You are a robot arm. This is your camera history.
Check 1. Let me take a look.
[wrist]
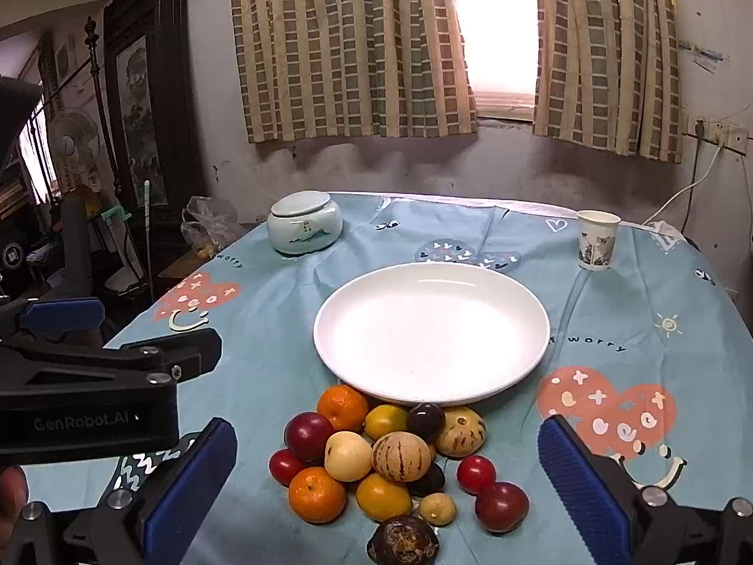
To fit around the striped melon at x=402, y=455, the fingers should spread four centimetres.
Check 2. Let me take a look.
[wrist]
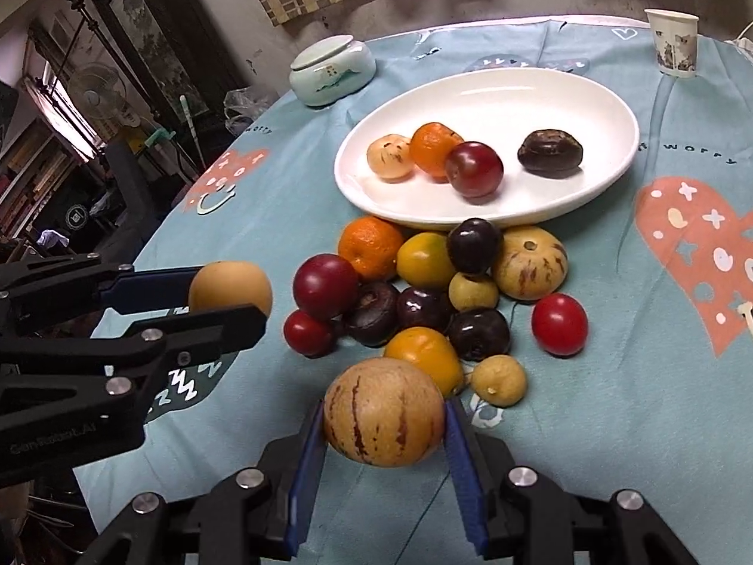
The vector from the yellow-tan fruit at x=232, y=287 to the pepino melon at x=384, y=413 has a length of eight centimetres.
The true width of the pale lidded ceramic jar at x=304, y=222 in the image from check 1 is thirteen centimetres.
